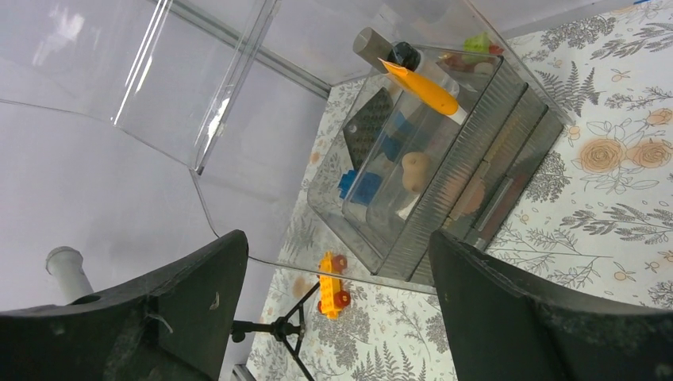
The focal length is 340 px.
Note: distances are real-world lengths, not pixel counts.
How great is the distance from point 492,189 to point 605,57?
8.03 inches

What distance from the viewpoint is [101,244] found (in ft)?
2.124

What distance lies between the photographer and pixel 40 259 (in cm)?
59.5

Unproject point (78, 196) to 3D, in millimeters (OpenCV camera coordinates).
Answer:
(-477, 4, 619)

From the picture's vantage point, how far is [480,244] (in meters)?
0.416

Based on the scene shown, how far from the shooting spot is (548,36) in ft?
1.482

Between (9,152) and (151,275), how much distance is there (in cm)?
68.5

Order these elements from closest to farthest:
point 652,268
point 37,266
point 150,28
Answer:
point 652,268 < point 37,266 < point 150,28

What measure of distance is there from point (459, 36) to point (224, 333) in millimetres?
350

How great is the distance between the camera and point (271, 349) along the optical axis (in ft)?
2.395

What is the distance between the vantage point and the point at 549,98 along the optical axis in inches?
14.10

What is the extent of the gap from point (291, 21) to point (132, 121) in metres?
0.362

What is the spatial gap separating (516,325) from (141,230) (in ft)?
2.474

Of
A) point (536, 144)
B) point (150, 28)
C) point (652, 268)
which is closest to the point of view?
point (652, 268)

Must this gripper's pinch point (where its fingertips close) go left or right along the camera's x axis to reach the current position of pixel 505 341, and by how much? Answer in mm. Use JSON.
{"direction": "right", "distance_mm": 40}

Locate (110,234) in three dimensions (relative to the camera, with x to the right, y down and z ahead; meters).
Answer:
(-0.442, 0.077, 0.655)

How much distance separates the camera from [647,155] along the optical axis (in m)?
0.334

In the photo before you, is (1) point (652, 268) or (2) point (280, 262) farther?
(2) point (280, 262)

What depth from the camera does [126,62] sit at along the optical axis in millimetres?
647

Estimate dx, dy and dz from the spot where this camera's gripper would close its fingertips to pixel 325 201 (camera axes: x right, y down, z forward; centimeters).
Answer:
(-2.9, -0.4, 58.9)

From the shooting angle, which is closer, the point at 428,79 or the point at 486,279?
the point at 486,279

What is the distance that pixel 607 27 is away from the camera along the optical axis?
0.397 m

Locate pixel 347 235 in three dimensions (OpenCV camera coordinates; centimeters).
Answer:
(0.9, 4.9, 41.5)

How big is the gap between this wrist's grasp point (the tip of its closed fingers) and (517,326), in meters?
0.085

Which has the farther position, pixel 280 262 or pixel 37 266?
pixel 280 262

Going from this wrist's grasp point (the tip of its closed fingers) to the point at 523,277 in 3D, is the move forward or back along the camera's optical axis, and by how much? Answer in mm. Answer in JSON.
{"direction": "back", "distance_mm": 60}

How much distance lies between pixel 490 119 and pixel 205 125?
29.8 cm
